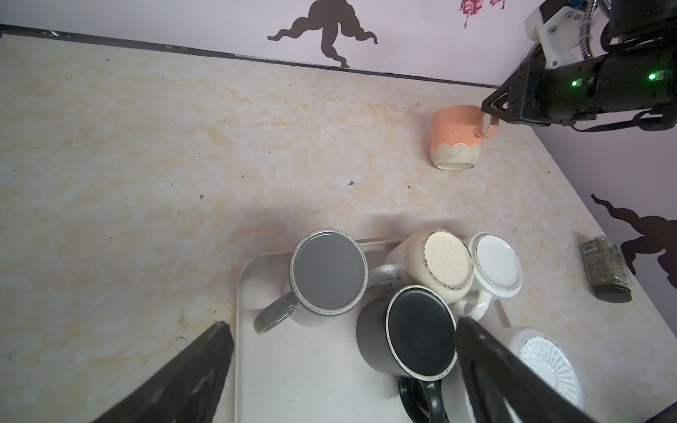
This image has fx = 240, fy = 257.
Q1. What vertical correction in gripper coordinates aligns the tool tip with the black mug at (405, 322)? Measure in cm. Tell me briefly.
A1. It's 11.8 cm down in the gripper's frame.

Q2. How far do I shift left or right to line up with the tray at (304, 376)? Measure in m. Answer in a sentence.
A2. The lateral move that lines the hand up with the tray at (304, 376) is 0.042 m left.

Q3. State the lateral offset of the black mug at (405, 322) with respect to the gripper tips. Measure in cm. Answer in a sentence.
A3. Taken left-right from the claw, the black mug at (405, 322) is located 6.5 cm right.

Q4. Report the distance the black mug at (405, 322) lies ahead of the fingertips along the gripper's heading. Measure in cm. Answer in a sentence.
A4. For the fingertips to be even with the black mug at (405, 322), the arm must advance 9.7 cm.

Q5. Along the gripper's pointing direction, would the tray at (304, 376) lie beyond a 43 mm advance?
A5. Yes.

